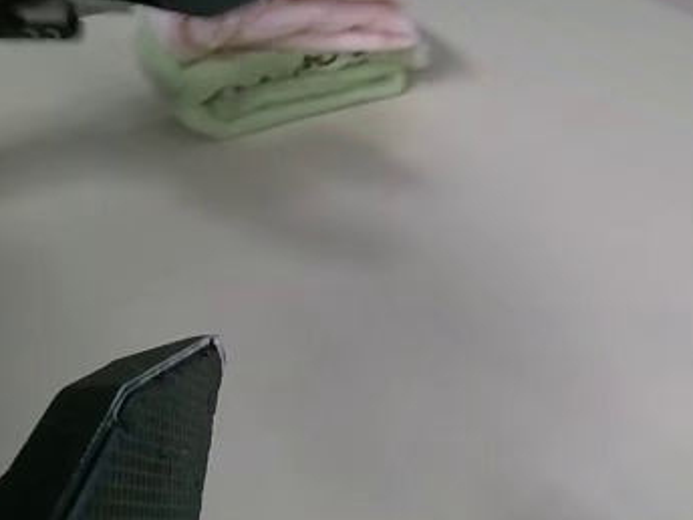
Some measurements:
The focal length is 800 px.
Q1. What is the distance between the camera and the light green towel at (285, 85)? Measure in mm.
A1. Around 474 mm

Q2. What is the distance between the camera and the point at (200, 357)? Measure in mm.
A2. Around 96 mm

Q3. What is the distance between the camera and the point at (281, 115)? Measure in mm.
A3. Around 479 mm

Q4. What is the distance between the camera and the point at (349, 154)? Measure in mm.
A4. Around 446 mm

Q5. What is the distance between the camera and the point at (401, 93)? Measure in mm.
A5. Around 509 mm

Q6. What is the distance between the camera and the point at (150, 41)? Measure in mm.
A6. Around 507 mm

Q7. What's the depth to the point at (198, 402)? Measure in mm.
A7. Around 94 mm

